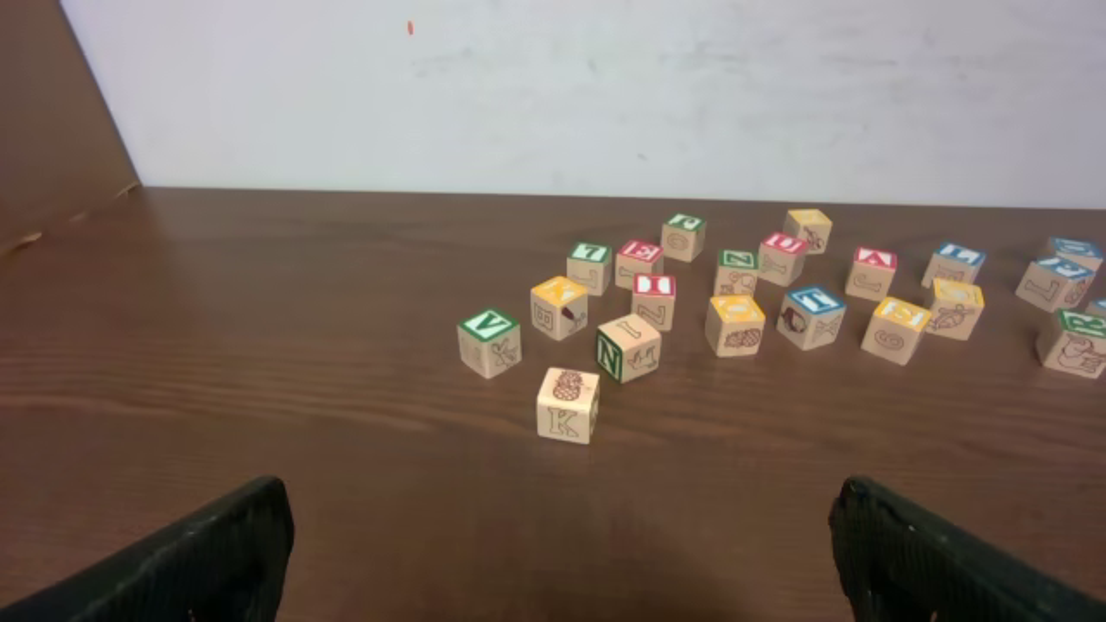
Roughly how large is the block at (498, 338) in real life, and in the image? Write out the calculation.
Physical size ≈ 4.3 cm
Edges: (462, 356), (519, 328)
Size in pixels = √((519 - 462)² + (356 - 328)²) = 64 px
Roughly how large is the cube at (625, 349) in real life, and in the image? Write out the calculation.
Physical size ≈ 4.2 cm
Edges: (598, 359), (659, 337)
Size in pixels = √((659 - 598)² + (359 - 337)²) = 65 px
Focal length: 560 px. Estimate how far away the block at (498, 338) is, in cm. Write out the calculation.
Distance = focal length · physical size / size in pixels = 560 · 4.3 / 64 = 37.6 cm
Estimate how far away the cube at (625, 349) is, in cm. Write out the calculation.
Distance = focal length · physical size / size in pixels = 560 · 4.2 / 65 = 36.2 cm
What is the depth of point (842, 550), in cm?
9.3
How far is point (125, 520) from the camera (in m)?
0.28
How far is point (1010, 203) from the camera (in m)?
0.58
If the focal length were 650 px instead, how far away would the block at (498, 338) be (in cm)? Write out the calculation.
Distance = focal length · physical size / size in pixels = 650 · 4.3 / 64 = 43.7 cm
